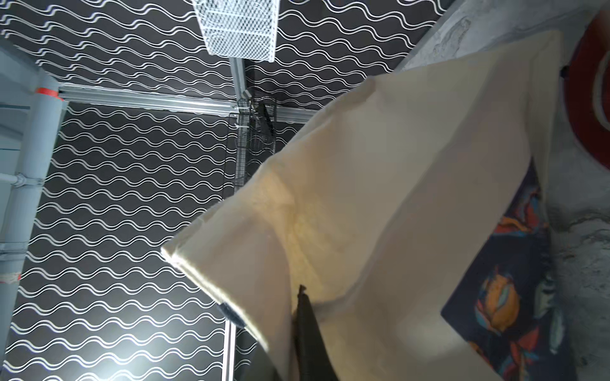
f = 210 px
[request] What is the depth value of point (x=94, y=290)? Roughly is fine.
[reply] Maybe 63 cm.
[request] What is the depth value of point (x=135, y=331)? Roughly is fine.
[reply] Maybe 63 cm.
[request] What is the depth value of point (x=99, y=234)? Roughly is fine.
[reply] Maybe 65 cm.
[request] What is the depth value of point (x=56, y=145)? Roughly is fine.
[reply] Maybe 67 cm.
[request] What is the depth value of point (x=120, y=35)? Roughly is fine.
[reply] Maybe 50 cm.
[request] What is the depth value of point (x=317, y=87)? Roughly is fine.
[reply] Maybe 64 cm.
